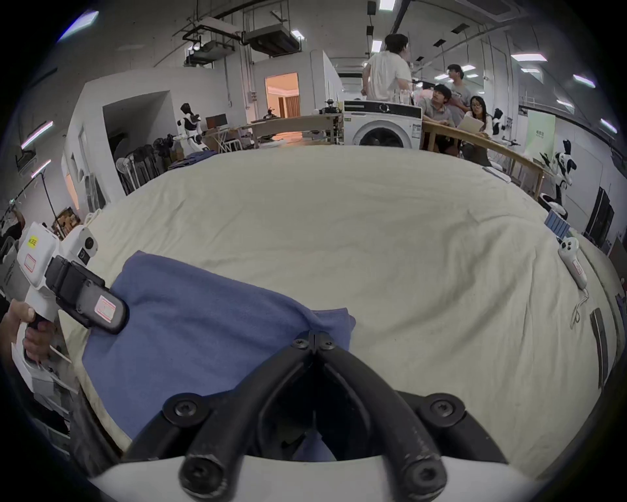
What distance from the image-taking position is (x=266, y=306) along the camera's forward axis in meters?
0.185

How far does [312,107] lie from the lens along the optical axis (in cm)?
470.8

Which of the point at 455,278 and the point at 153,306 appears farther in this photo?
the point at 153,306

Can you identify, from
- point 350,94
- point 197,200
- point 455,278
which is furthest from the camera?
point 350,94

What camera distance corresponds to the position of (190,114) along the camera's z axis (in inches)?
93.28

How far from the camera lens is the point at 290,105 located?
494.7cm

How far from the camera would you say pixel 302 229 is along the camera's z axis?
0.236 m

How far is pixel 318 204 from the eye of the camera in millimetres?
289

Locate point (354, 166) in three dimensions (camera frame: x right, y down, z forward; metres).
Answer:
(0.110, -0.230, 0.463)

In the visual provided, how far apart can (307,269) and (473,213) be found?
0.321m

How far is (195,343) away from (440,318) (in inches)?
9.77

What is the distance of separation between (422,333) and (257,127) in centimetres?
173.5

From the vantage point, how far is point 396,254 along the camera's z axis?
0.626ft

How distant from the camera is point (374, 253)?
0.194 meters

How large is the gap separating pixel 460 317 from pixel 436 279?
1.83 inches

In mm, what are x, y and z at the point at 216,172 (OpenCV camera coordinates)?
(-337, -274, 552)

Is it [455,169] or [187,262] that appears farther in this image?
[455,169]

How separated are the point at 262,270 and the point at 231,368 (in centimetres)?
10.7

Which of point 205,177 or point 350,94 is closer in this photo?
point 205,177

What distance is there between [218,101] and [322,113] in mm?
4342

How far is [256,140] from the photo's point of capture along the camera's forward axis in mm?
1554

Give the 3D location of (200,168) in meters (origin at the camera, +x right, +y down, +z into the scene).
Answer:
(-0.493, -0.361, 0.668)

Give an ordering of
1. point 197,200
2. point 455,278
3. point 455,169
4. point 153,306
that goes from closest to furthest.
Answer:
point 455,278 → point 153,306 → point 197,200 → point 455,169
